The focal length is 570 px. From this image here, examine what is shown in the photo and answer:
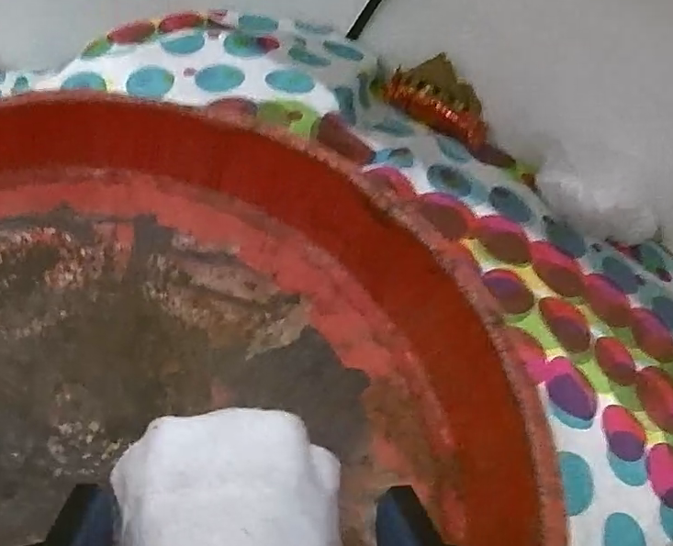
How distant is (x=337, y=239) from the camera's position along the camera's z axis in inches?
8.83

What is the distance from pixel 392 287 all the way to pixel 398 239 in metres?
0.018

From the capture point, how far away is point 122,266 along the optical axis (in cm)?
20.9

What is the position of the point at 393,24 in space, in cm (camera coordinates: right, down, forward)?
(3.9, -15.4, 32.5)

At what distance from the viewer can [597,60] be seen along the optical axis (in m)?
0.270

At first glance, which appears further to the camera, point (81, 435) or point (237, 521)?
point (81, 435)

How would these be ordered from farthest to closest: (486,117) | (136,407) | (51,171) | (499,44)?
(486,117)
(499,44)
(51,171)
(136,407)

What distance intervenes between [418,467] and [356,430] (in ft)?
0.079

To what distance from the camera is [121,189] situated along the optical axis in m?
0.238

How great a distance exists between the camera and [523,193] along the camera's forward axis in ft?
0.978

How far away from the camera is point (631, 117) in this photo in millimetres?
276

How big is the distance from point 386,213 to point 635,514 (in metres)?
0.150

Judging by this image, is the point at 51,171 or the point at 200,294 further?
the point at 51,171

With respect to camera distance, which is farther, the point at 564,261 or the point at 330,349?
the point at 564,261

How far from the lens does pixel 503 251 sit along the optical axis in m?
0.260

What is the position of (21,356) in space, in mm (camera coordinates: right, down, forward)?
(-109, 27, 173)

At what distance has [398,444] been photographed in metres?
0.181

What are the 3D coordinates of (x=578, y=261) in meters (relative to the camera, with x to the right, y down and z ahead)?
(0.125, -0.009, 0.271)

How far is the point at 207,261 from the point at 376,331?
0.072 m

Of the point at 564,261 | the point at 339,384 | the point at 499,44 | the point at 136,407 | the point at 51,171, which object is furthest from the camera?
the point at 499,44

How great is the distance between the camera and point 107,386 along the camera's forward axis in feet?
0.569

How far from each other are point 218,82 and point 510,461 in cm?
22.3

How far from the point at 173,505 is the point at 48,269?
0.430 ft
